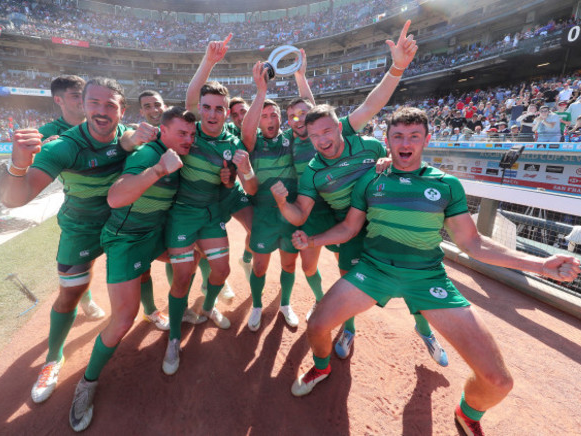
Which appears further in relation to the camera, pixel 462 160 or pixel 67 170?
pixel 462 160

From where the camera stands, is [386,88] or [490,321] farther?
[490,321]

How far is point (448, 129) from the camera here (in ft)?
51.2

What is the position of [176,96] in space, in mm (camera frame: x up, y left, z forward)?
(15605, 14701, 35562)

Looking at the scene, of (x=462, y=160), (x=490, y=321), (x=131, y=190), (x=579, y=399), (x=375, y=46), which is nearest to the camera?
(x=131, y=190)

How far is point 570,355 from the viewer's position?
3.18 m

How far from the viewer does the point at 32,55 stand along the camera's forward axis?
31092mm

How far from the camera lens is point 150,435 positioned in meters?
2.23

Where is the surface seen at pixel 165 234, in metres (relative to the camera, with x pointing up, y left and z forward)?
(-0.18, 1.37, 3.01)

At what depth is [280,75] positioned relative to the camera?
10.9 feet

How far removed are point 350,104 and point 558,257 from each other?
32.9m

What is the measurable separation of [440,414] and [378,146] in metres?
2.62

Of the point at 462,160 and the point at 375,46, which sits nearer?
the point at 462,160

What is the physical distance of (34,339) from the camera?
10.3ft

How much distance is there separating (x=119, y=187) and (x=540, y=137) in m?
12.8

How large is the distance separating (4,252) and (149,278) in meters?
4.00

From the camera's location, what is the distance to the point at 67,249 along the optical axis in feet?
8.83

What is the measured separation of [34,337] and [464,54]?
28400mm

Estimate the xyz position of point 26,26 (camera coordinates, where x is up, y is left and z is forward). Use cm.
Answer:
(2147, 2965, 3045)

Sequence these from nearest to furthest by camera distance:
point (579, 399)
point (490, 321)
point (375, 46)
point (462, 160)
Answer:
1. point (579, 399)
2. point (490, 321)
3. point (462, 160)
4. point (375, 46)

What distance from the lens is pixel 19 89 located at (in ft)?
91.0

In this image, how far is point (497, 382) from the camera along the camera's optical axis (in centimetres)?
216

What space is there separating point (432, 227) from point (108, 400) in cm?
327
